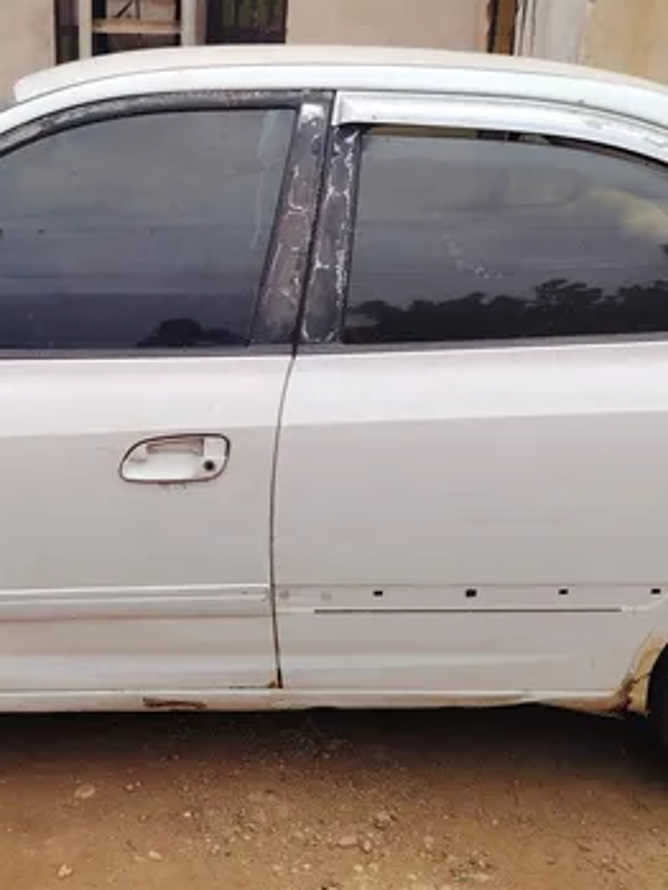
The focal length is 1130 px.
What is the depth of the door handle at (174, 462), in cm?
192.9
